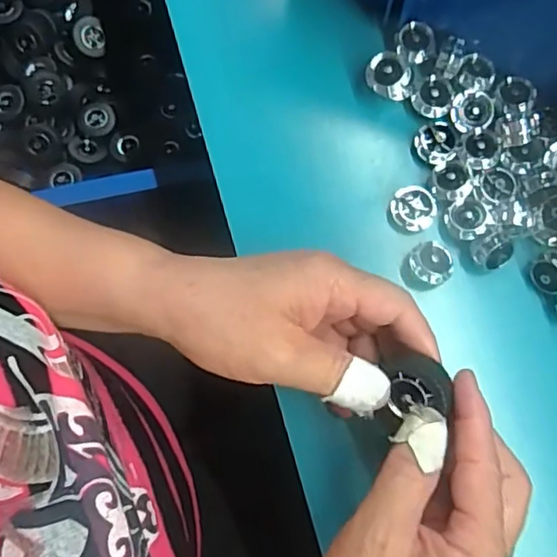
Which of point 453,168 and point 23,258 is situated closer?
point 23,258

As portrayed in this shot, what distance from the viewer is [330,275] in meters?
0.266

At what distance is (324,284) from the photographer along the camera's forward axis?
26.5cm

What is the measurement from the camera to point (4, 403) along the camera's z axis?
23.1 cm

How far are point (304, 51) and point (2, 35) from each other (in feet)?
1.226

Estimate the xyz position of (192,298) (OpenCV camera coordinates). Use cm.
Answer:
(-3.7, 0.8, 26.2)

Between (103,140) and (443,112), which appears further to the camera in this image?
(103,140)

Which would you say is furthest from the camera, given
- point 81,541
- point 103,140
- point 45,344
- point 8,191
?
point 103,140

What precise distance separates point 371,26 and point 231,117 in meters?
0.108

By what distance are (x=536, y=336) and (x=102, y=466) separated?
0.246m

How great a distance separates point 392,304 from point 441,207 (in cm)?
9.5

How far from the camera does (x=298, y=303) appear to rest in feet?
0.856

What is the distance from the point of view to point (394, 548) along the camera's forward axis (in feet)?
0.770

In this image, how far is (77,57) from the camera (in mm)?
600

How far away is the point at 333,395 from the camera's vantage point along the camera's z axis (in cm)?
27.0

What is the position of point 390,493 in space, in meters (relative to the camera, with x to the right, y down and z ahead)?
(0.046, 0.088, 0.246)

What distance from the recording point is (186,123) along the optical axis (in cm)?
56.6

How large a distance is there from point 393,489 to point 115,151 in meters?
0.443

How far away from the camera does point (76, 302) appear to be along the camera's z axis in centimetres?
29.1

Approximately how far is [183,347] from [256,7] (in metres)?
0.245

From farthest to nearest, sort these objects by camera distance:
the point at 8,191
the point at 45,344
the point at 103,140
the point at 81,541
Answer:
1. the point at 103,140
2. the point at 8,191
3. the point at 45,344
4. the point at 81,541

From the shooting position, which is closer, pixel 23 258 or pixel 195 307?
pixel 195 307

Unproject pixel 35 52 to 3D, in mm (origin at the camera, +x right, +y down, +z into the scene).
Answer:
(-238, -222, 594)
